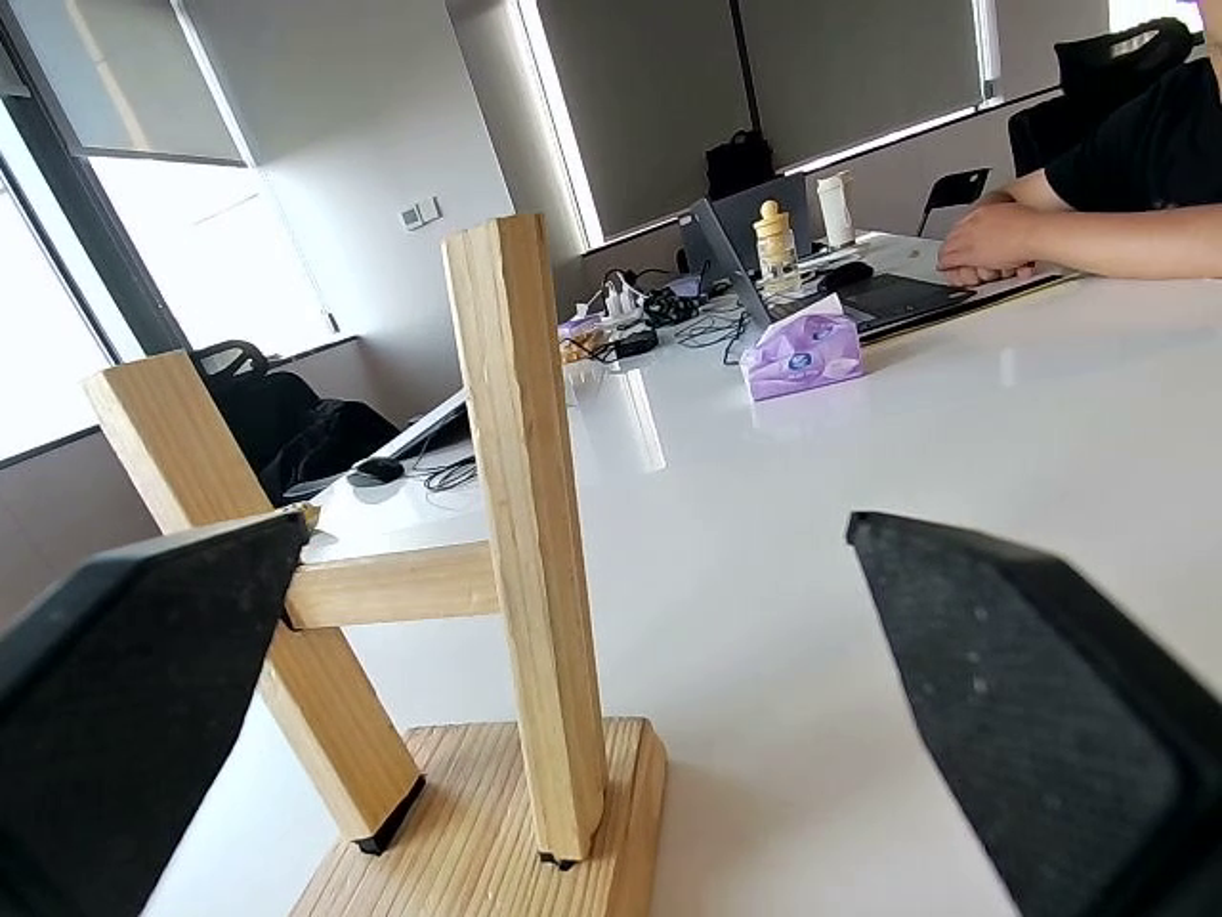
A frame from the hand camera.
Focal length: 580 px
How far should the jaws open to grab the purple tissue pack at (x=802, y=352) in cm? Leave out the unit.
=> 8.4
